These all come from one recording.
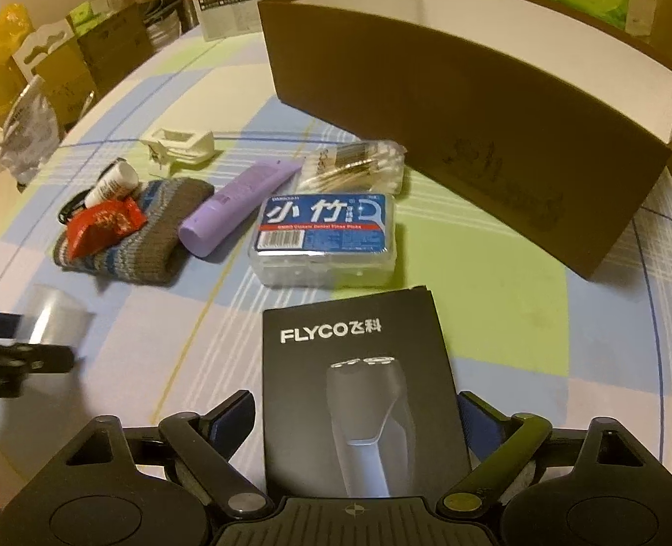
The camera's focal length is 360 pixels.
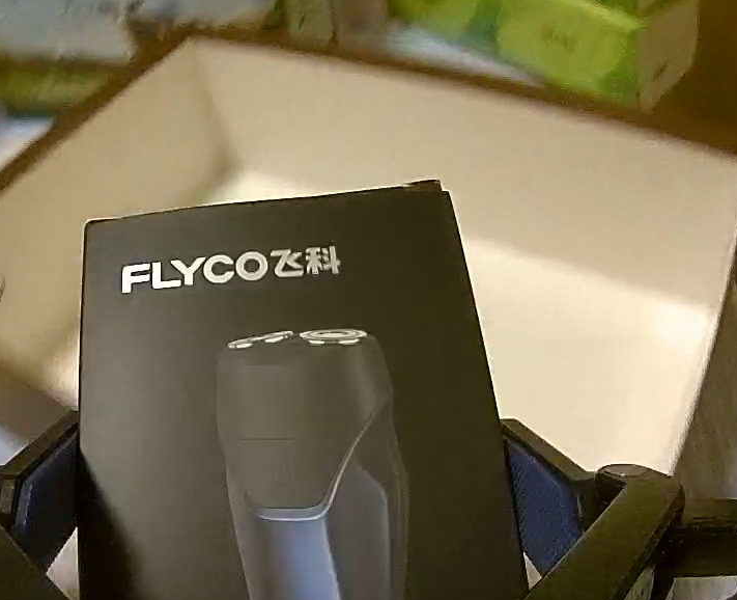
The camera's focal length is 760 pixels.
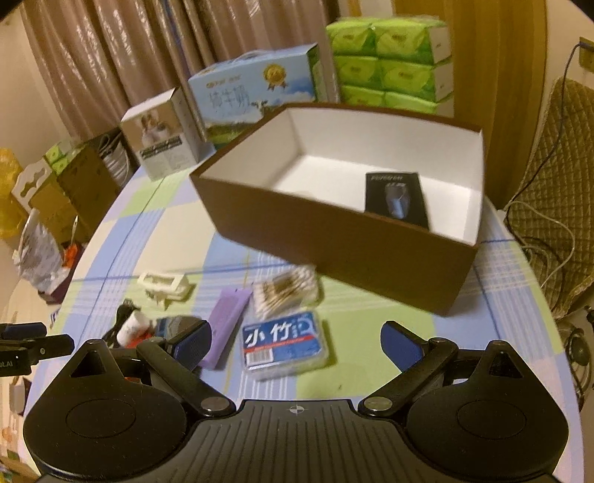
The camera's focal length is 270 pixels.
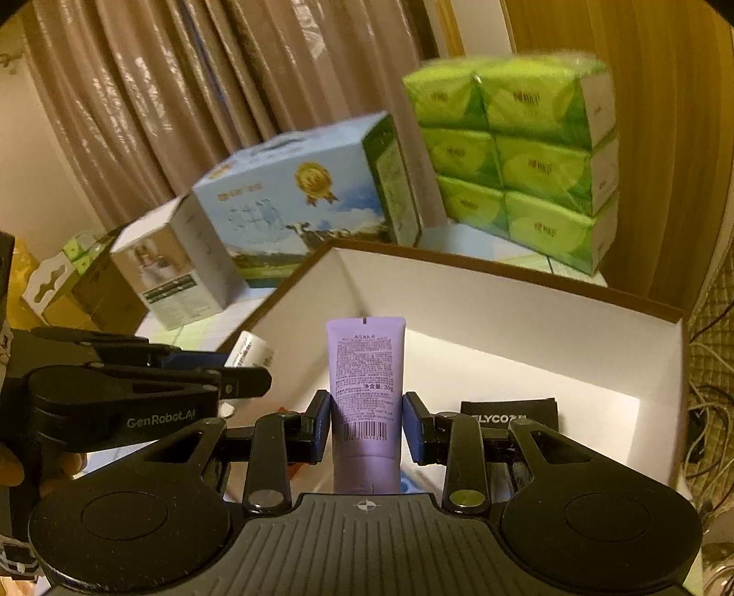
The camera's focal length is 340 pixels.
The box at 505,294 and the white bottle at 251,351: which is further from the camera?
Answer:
the box
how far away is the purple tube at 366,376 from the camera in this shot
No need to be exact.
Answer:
approximately 0.15m
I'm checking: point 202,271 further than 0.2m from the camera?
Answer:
yes
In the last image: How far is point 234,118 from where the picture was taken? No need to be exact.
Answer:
approximately 1.08m
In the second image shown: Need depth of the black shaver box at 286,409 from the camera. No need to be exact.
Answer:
approximately 0.12m
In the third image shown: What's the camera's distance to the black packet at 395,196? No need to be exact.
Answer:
approximately 0.33m
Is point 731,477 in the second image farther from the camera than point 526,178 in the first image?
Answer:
yes
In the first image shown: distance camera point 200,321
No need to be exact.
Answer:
approximately 0.22m
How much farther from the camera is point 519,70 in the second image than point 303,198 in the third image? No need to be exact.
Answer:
0.33m
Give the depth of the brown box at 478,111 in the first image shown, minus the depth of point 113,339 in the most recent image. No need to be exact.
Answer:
0.03m
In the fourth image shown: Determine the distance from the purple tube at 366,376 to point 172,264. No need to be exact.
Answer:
approximately 0.45m
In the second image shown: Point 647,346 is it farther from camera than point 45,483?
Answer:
yes
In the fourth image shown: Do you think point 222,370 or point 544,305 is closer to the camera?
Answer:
point 222,370
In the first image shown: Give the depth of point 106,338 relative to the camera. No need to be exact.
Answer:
approximately 0.22m
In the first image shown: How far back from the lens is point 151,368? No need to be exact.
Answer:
approximately 0.20m
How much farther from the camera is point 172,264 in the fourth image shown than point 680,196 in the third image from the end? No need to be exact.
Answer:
0.10m
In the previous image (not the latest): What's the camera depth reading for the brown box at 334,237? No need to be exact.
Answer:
approximately 0.27m
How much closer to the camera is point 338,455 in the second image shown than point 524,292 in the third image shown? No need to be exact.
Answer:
0.13m
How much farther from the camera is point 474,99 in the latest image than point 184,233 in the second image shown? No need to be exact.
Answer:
0.18m
